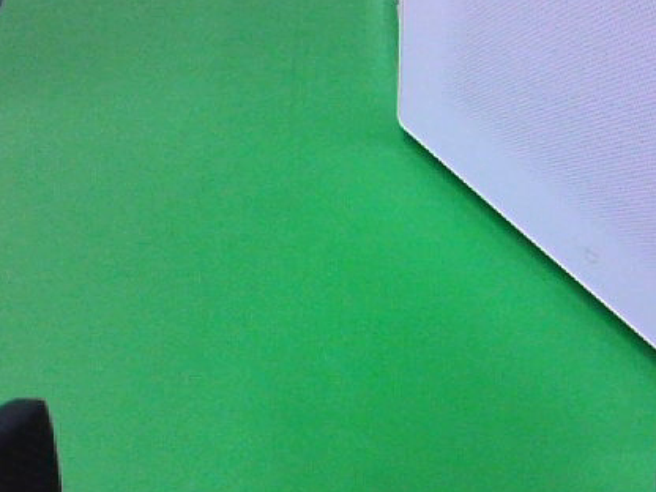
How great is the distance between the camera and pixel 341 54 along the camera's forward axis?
63.8cm

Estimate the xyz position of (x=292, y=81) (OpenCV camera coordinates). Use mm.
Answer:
(-28, -130, 619)

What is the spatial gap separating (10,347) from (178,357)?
9.8 centimetres

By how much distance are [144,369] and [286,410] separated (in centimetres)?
8.6

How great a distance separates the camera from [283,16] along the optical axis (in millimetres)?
680

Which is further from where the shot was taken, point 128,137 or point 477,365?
point 128,137

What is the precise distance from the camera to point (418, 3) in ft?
1.544

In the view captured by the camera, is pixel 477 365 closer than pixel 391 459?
No

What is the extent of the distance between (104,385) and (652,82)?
12.60 inches

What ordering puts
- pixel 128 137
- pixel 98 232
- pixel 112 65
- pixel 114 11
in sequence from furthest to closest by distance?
pixel 114 11 → pixel 112 65 → pixel 128 137 → pixel 98 232

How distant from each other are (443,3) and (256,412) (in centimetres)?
25.4

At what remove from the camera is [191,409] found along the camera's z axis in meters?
0.422

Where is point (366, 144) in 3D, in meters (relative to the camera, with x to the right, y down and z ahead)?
(0.028, -0.074, 0.561)

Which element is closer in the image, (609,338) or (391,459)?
(391,459)

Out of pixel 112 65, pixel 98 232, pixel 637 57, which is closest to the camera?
pixel 637 57

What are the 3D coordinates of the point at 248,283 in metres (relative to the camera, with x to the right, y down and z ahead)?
(-0.049, 0.023, 0.480)

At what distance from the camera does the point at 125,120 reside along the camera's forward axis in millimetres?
595

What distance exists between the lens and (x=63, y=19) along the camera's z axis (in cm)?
69.4

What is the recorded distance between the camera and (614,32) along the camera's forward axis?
13.77 inches

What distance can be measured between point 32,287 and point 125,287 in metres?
0.057

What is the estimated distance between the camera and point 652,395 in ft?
1.343

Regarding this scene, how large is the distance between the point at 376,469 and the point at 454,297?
0.120m

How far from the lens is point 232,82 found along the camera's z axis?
62.1 centimetres
